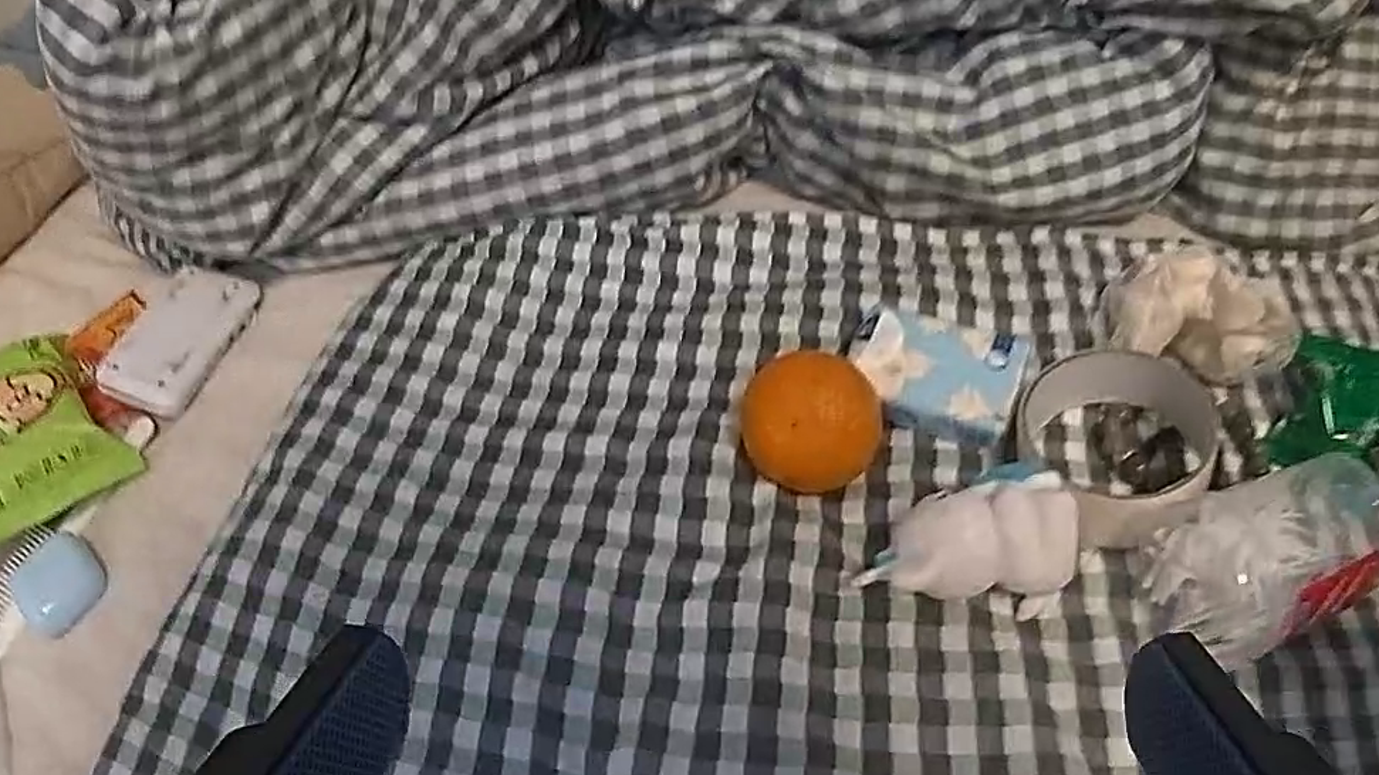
Q: As the camera sees it, on which side, left or right, is the blue tissue pack free to be touched without a sideways swipe also catching the green wrapper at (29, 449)?
a. left
b. right
A: b
Q: Suppose the green wrapper is to be moved into the tape roll's column of the photo. Is the needed shift toward the left?
a. yes
b. no
A: b
Q: Would turning the camera right swing it away from or toward the blue tissue pack?
a. toward
b. away from
A: a
